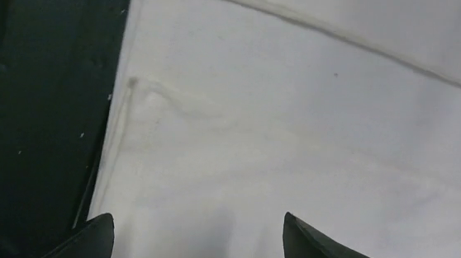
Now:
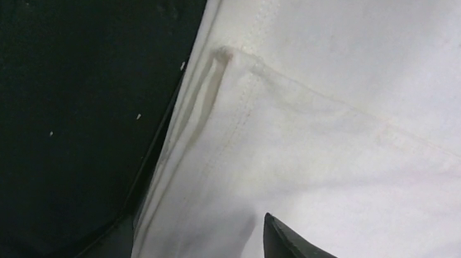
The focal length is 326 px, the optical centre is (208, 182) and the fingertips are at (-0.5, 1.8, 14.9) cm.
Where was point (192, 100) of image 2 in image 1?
[117, 118]
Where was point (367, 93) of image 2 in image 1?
[248, 102]
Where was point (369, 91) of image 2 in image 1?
[250, 100]
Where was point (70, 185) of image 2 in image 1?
[34, 191]
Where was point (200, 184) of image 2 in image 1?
[131, 180]
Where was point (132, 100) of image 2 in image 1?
[77, 123]
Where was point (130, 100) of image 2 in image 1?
[75, 123]
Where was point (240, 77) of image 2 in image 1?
[146, 96]
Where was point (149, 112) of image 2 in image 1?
[89, 131]
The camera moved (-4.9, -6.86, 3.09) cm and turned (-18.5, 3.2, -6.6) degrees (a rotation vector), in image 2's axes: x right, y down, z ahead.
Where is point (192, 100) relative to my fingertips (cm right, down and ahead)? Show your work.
In image 1: (117, 118)
Lens distortion: small
With the camera's turn undone = (117, 118) rotated by (18.5, -3.2, 6.6) degrees = (99, -19)
Parallax in y = -19 − 100 = -119 px
Pixels from centre = -19 − 182 = -201 px
Depth = (focal length × move down − pixels from centre × move ahead) / parallax = (326 × (-6.86) − (-201) × 3.09) / (-119) = (-2236.36 − (-621.09)) / (-119) = -1615.27 / (-119) = 13.6 cm
Right of the camera = (x − centre x) × depth / focal length = (192 − 208) × 13.6 / 326 = -0.7 cm
Down from the camera = (y − centre y) × depth / focal length = (100 − 182) × 13.6 / 326 = -3.4 cm
From the fingertips = (right, down, depth) − fingertips = (-0.7, -3.4, 13.6) − (-0.5, 1.8, 14.9) = (-0.2, -5.2, -1.3) cm
Between the fingers? no
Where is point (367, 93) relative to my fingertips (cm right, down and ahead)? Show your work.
In image 1: (248, 102)
Lens distortion: small
With the camera's turn undone = (248, 102) rotated by (18.5, -3.2, 6.6) degrees = (251, -18)
Parallax in x = 251 − 367 = -116 px
Pixels from centre = 251 − 208 = 43 px
Depth = (focal length × move right − pixels from centre × move ahead) / parallax = (326 × (-4.9) − 43 × 3.09) / (-116) = (-1597.4 − 132.87) / (-116) = -1730.27 / (-116) = 14.9 cm
Right of the camera = (x − centre x) × depth / focal length = (367 − 208) × 14.9 / 326 = 7.3 cm
Down from the camera = (y − centre y) × depth / focal length = (93 − 182) × 14.9 / 326 = -4.1 cm
From the fingertips = (right, down, depth) − fingertips = (7.3, -4.1, 14.9) − (-0.5, 1.8, 14.9) = (7.8, -5.9, 0.0) cm
Between the fingers? no
